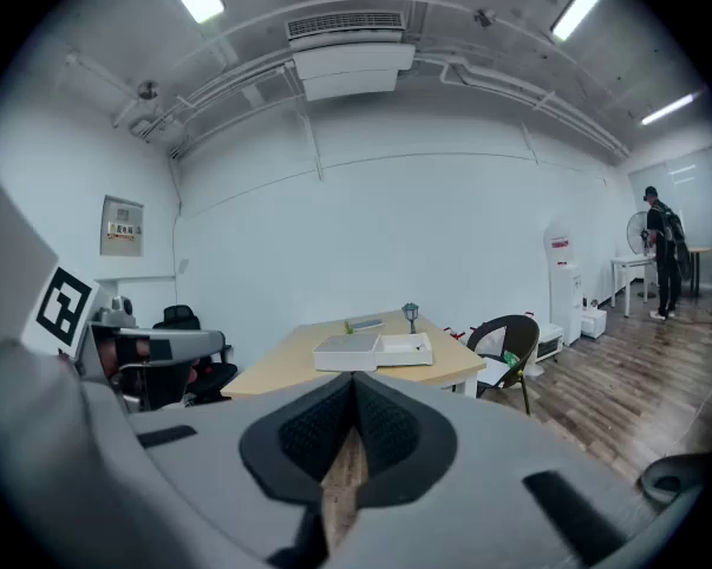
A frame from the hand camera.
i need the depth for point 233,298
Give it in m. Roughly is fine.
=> The range from the camera to point 233,298 is 1.6m.
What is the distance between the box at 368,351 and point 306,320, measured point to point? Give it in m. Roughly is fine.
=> The Euclidean distance from the box at 368,351 to point 306,320 measures 1.0m.
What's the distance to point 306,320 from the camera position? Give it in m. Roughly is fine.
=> Judging by eye, point 306,320 is 1.5m from the camera.
